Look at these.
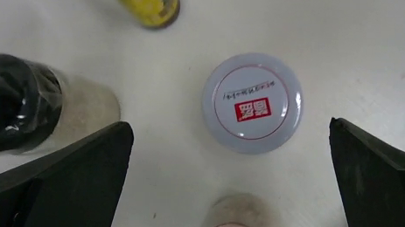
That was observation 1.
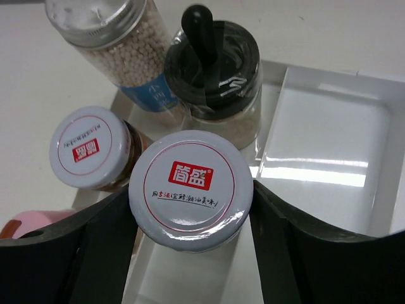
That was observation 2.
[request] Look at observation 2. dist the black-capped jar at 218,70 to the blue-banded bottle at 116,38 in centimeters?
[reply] roughly 6.1 centimetres
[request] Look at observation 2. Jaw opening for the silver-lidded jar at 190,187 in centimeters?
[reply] I'd estimate 5.9 centimetres.
